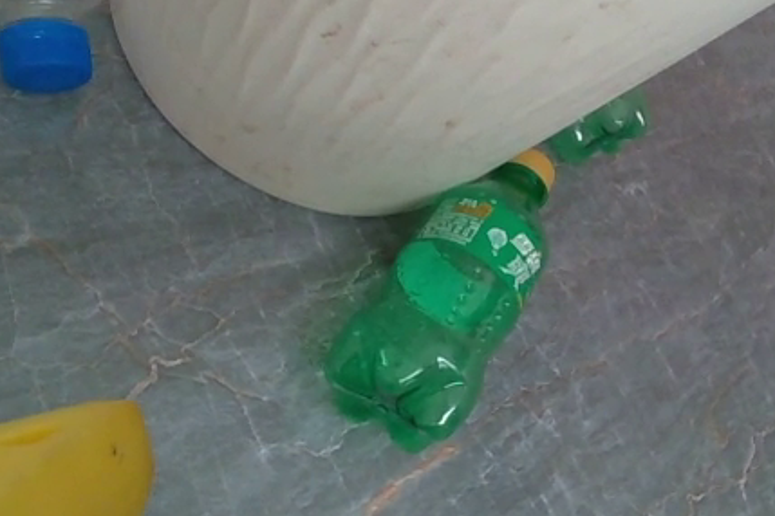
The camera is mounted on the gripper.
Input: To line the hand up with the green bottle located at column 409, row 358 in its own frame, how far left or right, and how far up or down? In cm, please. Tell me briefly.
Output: It's 3.1cm left and 10.7cm down.
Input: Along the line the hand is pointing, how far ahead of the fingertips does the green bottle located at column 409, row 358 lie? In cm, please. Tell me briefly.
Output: Around 13.9cm forward.
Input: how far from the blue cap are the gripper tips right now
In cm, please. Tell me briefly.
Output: About 24.4cm from the blue cap.
